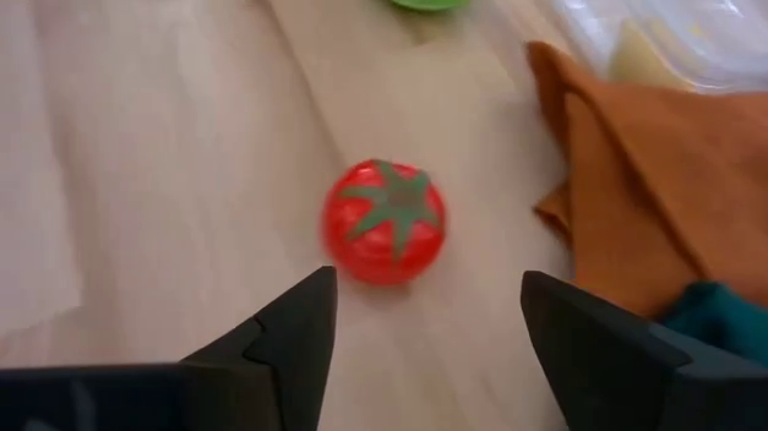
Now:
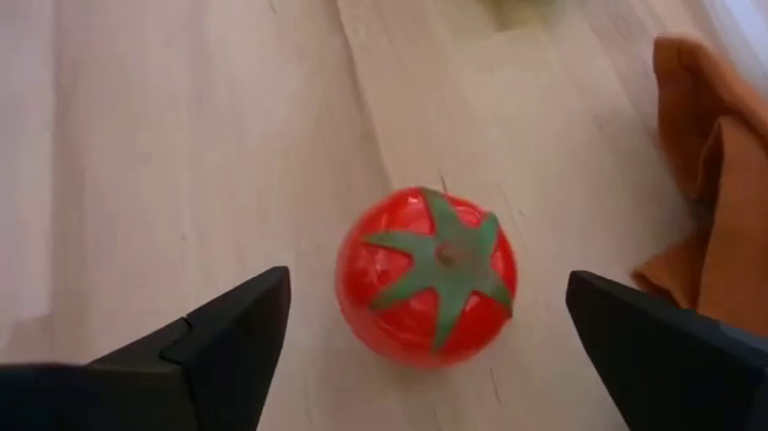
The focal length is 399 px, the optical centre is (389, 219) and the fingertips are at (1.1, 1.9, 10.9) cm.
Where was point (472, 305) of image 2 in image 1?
[416, 229]
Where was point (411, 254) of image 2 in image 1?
[370, 201]
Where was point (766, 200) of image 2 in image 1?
[596, 141]
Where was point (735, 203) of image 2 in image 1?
[580, 147]
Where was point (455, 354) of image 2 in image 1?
[411, 267]
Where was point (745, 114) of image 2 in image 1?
[578, 89]
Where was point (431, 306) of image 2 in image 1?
[390, 232]
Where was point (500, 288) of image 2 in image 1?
[433, 217]
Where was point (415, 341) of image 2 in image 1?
[382, 257]
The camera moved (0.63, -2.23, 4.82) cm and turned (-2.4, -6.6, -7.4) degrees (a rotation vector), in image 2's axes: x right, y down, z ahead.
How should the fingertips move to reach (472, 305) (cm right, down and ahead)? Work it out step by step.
Match in image 1: (416, 229)
Lens distortion: small
Corrected for the turn = (416, 229) rotated by (2.4, 6.6, 7.4) degrees = (462, 219)
Parallax in y = 219 − 305 = -86 px
Pixels from centre = 219 − 219 = 0 px
Depth = (focal length × move down − pixels from centre × move ahead) / parallax = (399 × (-2.23) − 0 × 4.82) / (-86) = (-889.77 − 0) / (-86) = -889.77 / (-86) = 10.3 cm
Right of the camera = (x − centre x) × depth / focal length = (472 − 389) × 10.3 / 399 = 2.1 cm
Down from the camera = (y − centre y) × depth / focal length = (305 − 219) × 10.3 / 399 = 2.2 cm
Offset = (right, down, depth) − fingertips = (2.1, 2.2, 10.3) − (1.1, 1.9, 10.9) = (1.0, 0.3, -0.6) cm
Between the fingers? yes
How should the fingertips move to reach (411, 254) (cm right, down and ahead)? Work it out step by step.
Match in image 1: (370, 201)
Lens distortion: small
Corrected for the turn = (370, 201) rotated by (2.4, 6.6, 7.4) degrees = (419, 185)
Parallax in y = 185 − 254 = -69 px
Pixels from centre = 185 − 219 = -34 px
Depth = (focal length × move down − pixels from centre × move ahead) / parallax = (399 × (-2.23) − (-34) × 4.82) / (-69) = (-889.77 − (-163.88)) / (-69) = -725.89 / (-69) = 10.5 cm
Right of the camera = (x − centre x) × depth / focal length = (411 − 389) × 10.5 / 399 = 0.6 cm
Down from the camera = (y − centre y) × depth / focal length = (254 − 219) × 10.5 / 399 = 0.9 cm
Offset = (right, down, depth) − fingertips = (0.6, 0.9, 10.5) − (1.1, 1.9, 10.9) = (-0.5, -1.0, -0.4) cm
Between the fingers? maybe
